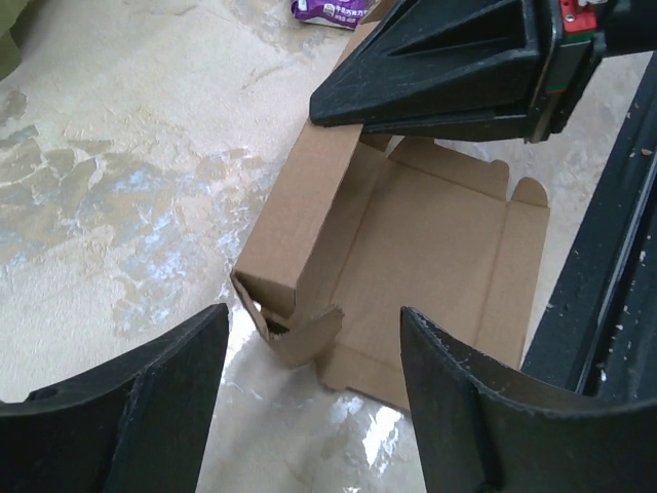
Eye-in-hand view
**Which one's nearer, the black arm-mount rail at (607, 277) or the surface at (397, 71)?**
the surface at (397, 71)

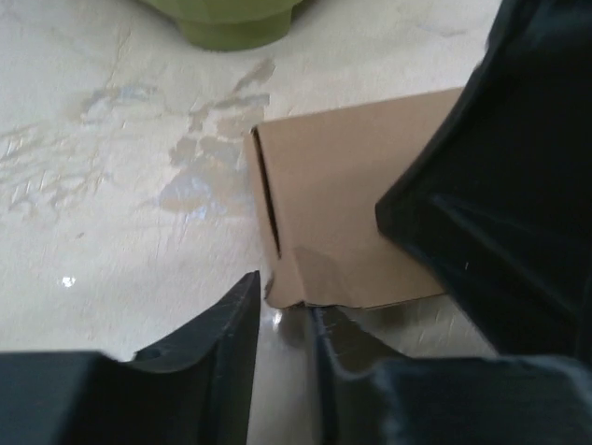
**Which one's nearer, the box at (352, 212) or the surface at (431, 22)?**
the box at (352, 212)

